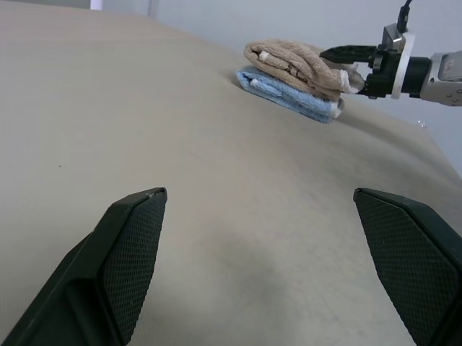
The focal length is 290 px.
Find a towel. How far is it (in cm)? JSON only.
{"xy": [255, 82], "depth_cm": 44.3}
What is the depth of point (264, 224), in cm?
18.8
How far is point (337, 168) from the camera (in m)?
0.30
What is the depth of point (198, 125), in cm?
29.1
